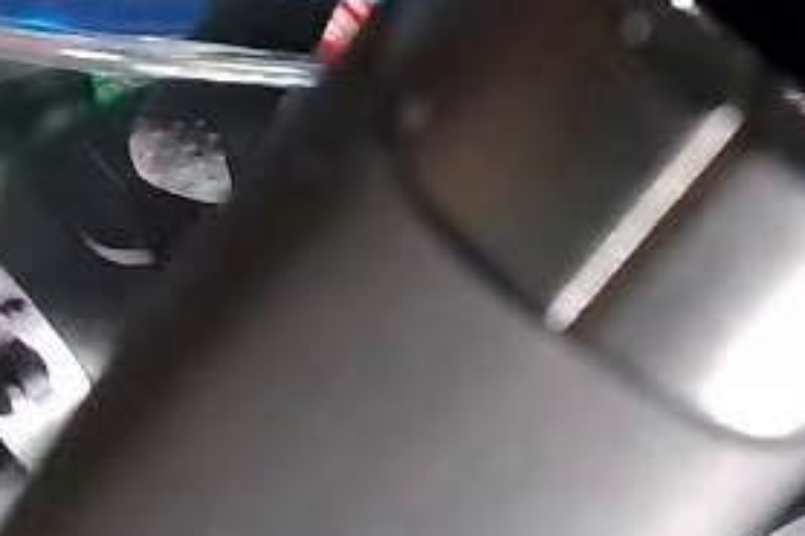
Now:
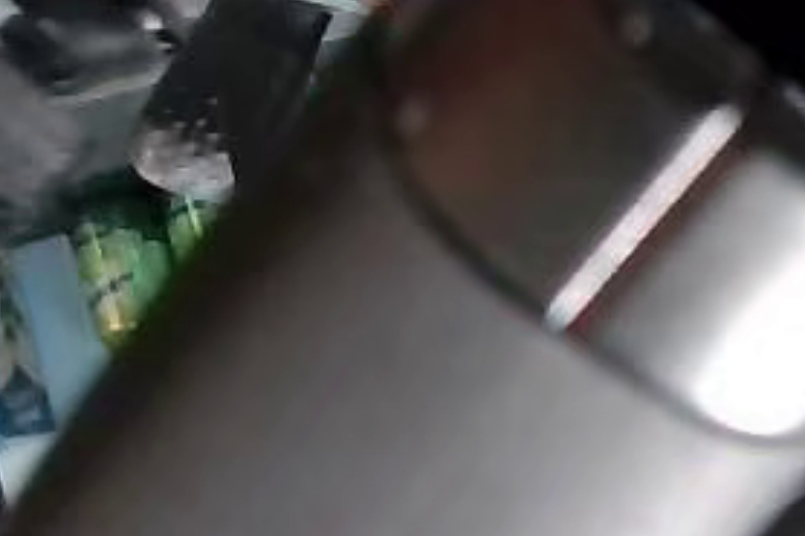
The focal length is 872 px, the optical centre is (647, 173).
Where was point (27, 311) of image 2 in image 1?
out of view
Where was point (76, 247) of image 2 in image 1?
out of view
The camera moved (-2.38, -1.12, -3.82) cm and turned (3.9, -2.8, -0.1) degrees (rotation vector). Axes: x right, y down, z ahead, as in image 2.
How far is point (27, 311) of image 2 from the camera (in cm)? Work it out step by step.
Match in image 1: out of view, so can't triangulate
Estimated depth ≈ 59.2 cm
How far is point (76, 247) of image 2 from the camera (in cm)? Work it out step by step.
Match in image 1: out of view, so can't triangulate
Estimated depth ≈ 62.5 cm
